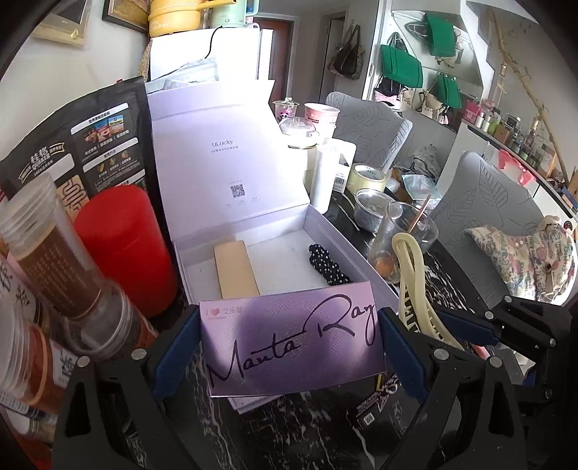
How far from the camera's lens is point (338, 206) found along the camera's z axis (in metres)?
0.468

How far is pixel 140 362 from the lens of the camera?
6.2 centimetres

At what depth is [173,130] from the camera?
295mm

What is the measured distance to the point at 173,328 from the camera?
0.282 feet

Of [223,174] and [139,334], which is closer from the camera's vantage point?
[139,334]

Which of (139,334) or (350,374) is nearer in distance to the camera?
(350,374)

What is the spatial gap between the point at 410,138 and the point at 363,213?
220.4 centimetres

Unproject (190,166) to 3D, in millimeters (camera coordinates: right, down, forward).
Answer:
(-146, -118, 297)

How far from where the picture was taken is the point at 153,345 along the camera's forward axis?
0.240 ft

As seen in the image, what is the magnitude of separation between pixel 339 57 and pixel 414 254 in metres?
2.366

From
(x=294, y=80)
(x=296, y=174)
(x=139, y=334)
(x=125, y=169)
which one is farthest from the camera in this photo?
(x=294, y=80)

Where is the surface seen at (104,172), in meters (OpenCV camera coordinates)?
(-0.237, -0.093, 0.202)

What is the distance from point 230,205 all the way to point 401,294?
25.5 centimetres

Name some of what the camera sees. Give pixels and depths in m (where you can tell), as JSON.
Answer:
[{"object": "black beaded band", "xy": [327, 268]}, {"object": "purple card box", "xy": [289, 336], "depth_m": 0.097}, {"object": "tan block", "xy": [235, 269], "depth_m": 0.272}, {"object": "white box", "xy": [325, 231], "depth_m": 0.344}]

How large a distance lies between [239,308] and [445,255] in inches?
18.74

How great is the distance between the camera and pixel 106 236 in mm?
153

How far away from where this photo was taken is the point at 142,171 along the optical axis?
0.250 metres

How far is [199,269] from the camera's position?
1.018ft
